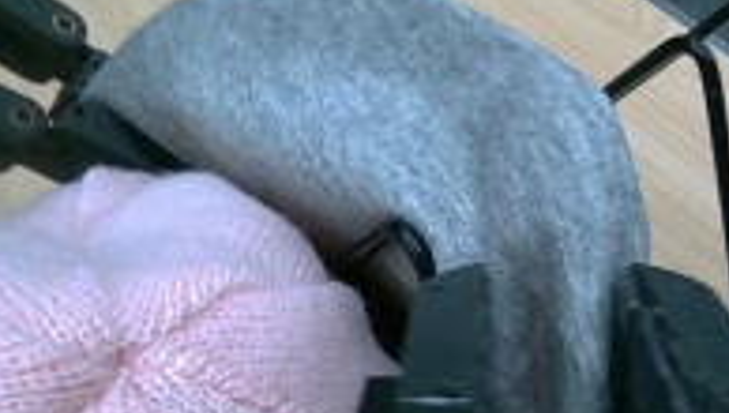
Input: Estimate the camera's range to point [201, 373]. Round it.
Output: Estimated at 10 cm.
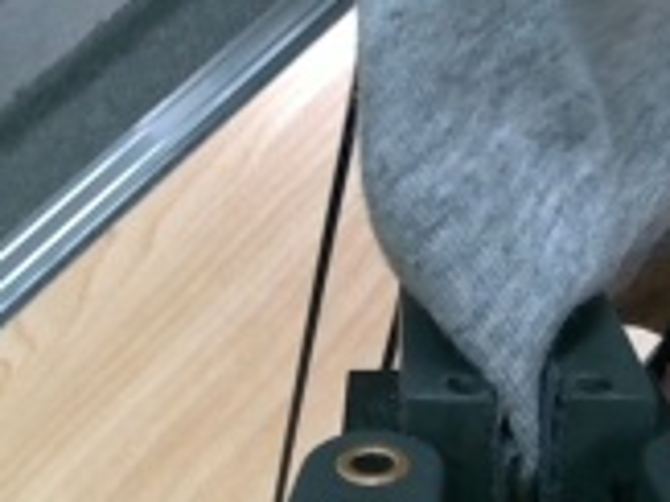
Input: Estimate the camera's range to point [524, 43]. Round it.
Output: Estimated at 8 cm.
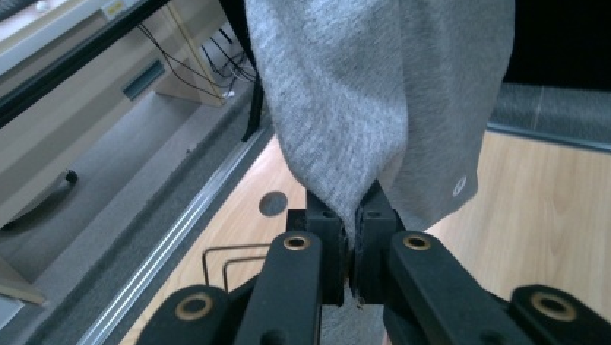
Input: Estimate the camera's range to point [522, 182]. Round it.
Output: Estimated at 45 cm.
